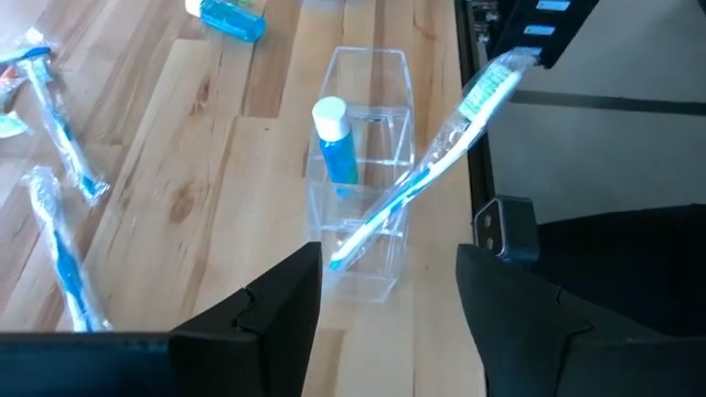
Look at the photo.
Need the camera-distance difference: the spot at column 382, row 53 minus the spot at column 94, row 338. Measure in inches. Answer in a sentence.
My estimate is 14.5 inches.
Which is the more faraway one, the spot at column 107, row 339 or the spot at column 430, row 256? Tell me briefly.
Probably the spot at column 430, row 256.
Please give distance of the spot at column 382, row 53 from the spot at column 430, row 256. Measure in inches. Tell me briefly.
Somewhere around 9.4 inches.
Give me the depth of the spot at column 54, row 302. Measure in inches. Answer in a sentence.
The camera is 10.8 inches from the spot at column 54, row 302.
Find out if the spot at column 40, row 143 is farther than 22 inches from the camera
No.
